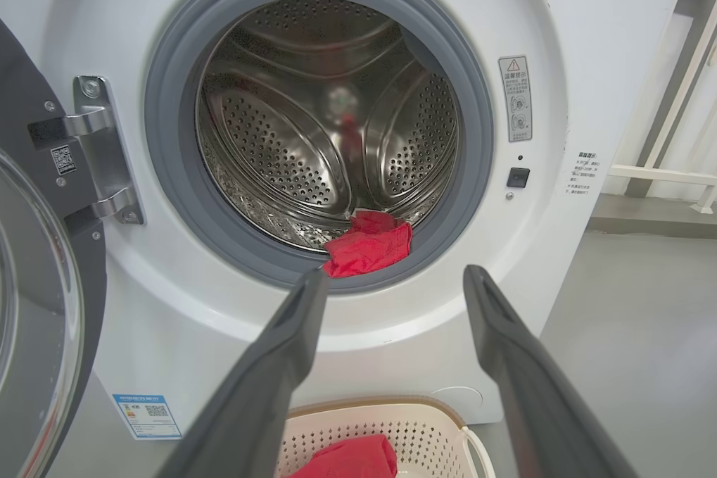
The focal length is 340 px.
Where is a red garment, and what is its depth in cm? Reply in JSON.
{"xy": [369, 248], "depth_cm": 44.4}
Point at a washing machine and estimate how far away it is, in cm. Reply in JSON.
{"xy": [326, 61], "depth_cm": 61.4}
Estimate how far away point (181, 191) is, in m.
0.340
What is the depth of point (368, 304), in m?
0.448
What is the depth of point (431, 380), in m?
0.513
